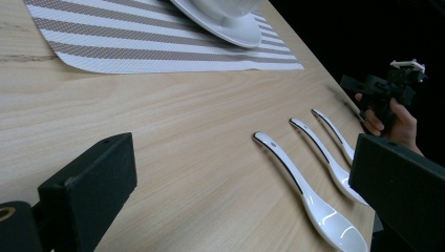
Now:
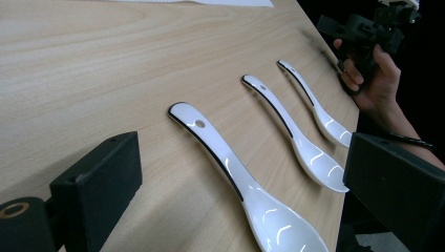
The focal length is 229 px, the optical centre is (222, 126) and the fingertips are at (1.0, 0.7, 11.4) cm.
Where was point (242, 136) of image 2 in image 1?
[296, 157]
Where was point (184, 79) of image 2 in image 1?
[257, 118]
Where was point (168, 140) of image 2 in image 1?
[254, 153]
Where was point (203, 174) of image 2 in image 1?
[275, 176]
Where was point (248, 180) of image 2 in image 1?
[304, 182]
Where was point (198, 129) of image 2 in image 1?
[273, 147]
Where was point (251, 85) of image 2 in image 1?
[296, 125]
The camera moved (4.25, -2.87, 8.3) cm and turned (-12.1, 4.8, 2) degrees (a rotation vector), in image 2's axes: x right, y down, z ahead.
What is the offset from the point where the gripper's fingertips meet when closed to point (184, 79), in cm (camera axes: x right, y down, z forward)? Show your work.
Match in image 1: (257, 118)
Lens distortion: small
Without the rotation = (257, 118) rotated by (12.1, -4.8, -2) degrees = (237, 68)
Disparity in x = 237 - 184 = 53 px
Pixels from centre = 237 - 222 = 15 px
Depth = (focal length * move right - pixels from centre * move ahead) / disparity = (229 * 4.25 - 15 * 8.3) / 53 = (973.25 - 124.5) / 53 = 848.75 / 53 = 16.0 cm
Right of the camera = (x - centre x) * depth / focal length = (184 - 222) * 16.0 / 229 = -2.7 cm
Down from the camera = (y - centre y) * depth / focal length = (79 - 126) * 16.0 / 229 = -3.3 cm
Offset = (right, down, depth) - fingertips = (-2.7, -3.3, 16.0) - (1.0, 0.7, 11.4) = (-3.7, -4.0, 4.6) cm
Between the fingers? no
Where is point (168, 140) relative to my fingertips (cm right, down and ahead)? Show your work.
Match in image 1: (254, 153)
Lens distortion: small
Without the rotation = (254, 153) rotated by (12.1, -4.8, -2) degrees = (235, 104)
Disparity in x = 235 - 168 = 67 px
Pixels from centre = 235 - 222 = 13 px
Depth = (focal length * move right - pixels from centre * move ahead) / disparity = (229 * 4.25 - 13 * 8.3) / 67 = (973.25 - 107.9) / 67 = 865.35 / 67 = 12.9 cm
Right of the camera = (x - centre x) * depth / focal length = (168 - 222) * 12.9 / 229 = -3.0 cm
Down from the camera = (y - centre y) * depth / focal length = (140 - 126) * 12.9 / 229 = 0.8 cm
Offset = (right, down, depth) - fingertips = (-3.0, 0.8, 12.9) - (1.0, 0.7, 11.4) = (-4.0, 0.1, 1.5) cm
Between the fingers? maybe
